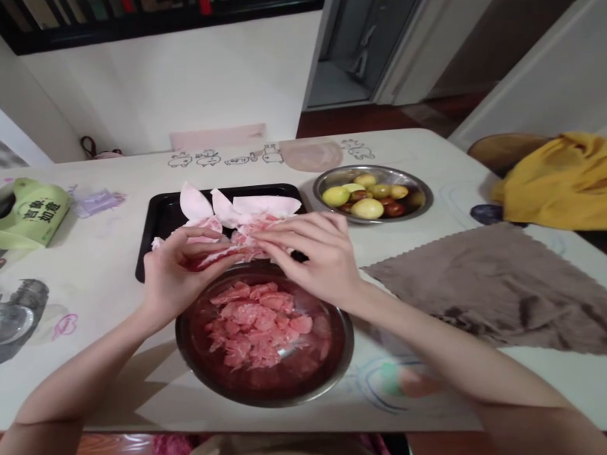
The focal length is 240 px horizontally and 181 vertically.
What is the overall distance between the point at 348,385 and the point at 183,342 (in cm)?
22.6

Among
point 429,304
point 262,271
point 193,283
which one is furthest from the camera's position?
point 429,304

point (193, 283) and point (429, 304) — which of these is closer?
point (193, 283)

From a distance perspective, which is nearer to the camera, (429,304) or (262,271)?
(262,271)

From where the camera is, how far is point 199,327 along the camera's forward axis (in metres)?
0.31

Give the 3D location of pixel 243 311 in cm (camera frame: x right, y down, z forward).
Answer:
(-8.1, 15.7, 32.3)

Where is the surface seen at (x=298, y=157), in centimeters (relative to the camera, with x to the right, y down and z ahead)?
(-2.1, -24.3, 69.0)

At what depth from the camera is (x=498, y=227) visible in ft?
1.95

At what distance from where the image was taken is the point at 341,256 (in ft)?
0.81

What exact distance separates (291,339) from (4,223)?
61.1cm

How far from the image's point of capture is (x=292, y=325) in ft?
1.12

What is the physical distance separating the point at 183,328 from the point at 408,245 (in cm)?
43.7

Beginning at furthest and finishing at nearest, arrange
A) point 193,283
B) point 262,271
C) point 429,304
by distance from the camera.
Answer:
point 429,304
point 262,271
point 193,283

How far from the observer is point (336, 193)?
0.52m

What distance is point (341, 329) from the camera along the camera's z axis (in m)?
0.33

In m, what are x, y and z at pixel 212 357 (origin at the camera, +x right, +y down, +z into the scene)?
(-0.115, 0.230, 0.289)

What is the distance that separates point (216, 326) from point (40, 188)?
1.839ft

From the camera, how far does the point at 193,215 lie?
467 mm

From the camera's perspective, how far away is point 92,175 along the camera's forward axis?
0.55 m

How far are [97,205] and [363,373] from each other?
0.65 metres

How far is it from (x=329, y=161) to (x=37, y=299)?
761 millimetres

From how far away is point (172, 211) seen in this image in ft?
1.62
